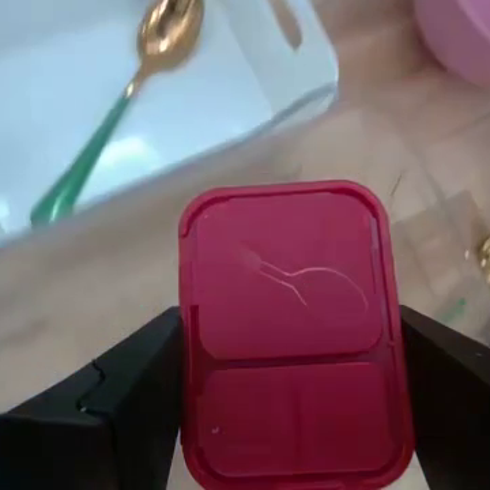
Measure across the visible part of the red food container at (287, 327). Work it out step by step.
Physical span ≈ 4.4 cm
Opposite edges: (184, 337), (402, 334)
Span in pixels = √((402 - 184)² + (337 - 334)²) = 218 px
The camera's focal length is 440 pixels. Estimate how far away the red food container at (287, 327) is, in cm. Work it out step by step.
Distance = focal length × physical span / span in pixels = 440 × 4.4 / 218 = 8.9 cm
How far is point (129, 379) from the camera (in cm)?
6.8
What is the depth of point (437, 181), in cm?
31.6
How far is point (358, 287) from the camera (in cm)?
9.0
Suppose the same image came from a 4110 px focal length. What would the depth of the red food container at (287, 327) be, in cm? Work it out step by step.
Distance = focal length × physical span / span in pixels = 4110 × 4.4 / 218 = 83.0 cm
